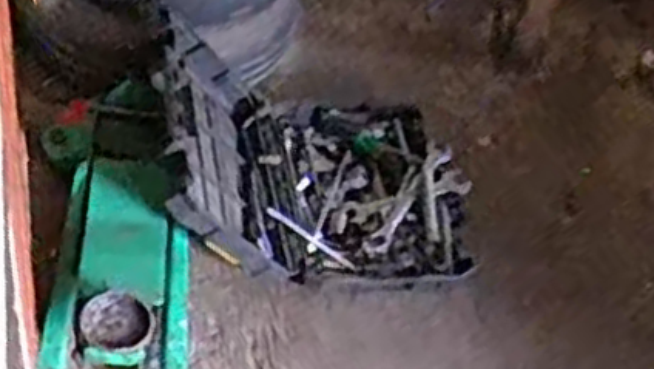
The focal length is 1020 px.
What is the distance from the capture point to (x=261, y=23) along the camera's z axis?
194.7 cm

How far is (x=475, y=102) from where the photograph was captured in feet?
7.595

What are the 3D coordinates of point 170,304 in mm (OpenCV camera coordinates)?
(-241, 185, 1558)

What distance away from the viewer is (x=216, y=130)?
5.784 feet

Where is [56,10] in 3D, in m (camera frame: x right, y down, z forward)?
(-0.482, -0.313, 1.808)

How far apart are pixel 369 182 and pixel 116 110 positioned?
0.476 metres

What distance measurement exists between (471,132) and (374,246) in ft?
2.017

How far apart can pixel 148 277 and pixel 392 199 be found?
514mm

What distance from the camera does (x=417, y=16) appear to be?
2.288m

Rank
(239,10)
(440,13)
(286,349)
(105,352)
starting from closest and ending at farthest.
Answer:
(105,352)
(286,349)
(239,10)
(440,13)

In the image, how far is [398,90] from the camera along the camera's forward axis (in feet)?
7.687

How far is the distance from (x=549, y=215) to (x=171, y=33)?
38.12 inches

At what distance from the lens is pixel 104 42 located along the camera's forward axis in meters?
1.840

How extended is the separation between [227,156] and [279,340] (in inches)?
12.90

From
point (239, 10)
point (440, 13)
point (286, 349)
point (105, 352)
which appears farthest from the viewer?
point (440, 13)

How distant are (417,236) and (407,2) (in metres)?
0.672

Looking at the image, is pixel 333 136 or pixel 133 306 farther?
pixel 333 136

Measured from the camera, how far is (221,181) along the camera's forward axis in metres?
1.698

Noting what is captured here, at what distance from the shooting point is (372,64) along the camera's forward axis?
2.343 metres

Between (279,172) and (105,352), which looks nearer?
(105,352)

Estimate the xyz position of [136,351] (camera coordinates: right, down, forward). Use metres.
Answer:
(-0.268, 0.235, 1.417)

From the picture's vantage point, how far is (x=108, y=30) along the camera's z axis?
182.9cm
